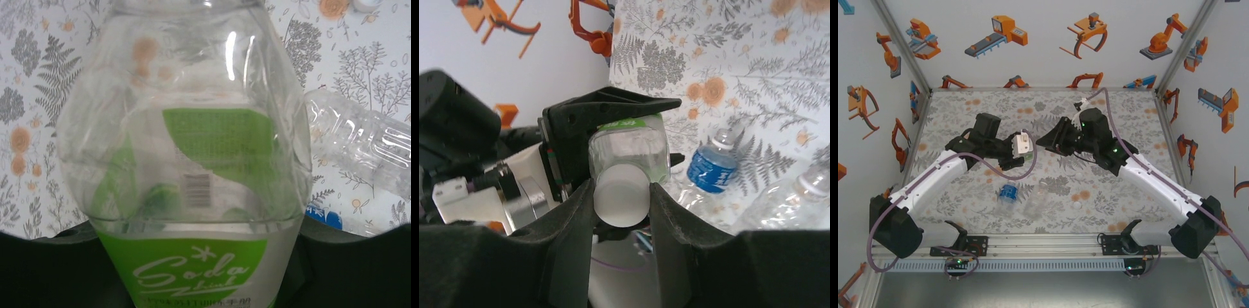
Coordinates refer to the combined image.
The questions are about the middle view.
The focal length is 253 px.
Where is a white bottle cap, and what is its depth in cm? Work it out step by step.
Position in the image: (621, 194)
Endpoints: (621, 164), (621, 227)
Apparent span = 227 - 164 = 63 px
True span ≈ 3.5 cm
Distance from the camera = focal length * true span / apparent span = 253 * 3.5 / 63 = 14.1 cm
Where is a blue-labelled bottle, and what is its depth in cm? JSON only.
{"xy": [711, 168], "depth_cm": 35.9}
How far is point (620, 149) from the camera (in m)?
0.17
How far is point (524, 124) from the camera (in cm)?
69.1
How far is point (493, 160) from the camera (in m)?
0.23
